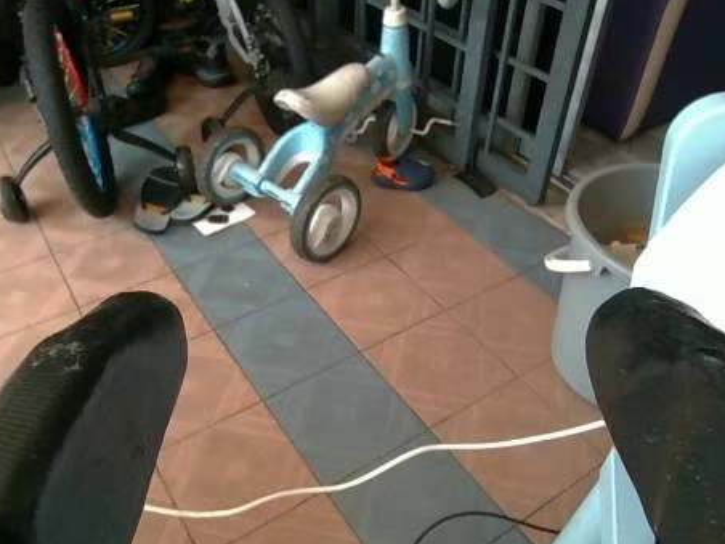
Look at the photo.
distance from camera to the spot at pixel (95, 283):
4.0 feet
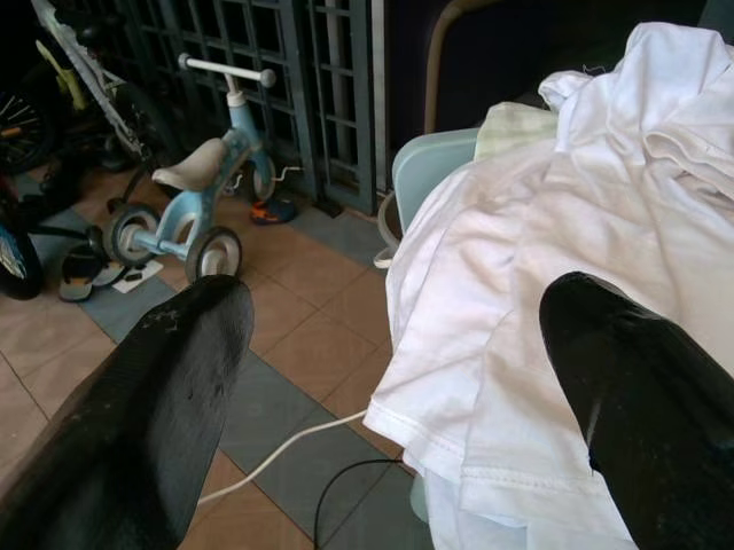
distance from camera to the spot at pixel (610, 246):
0.8 feet
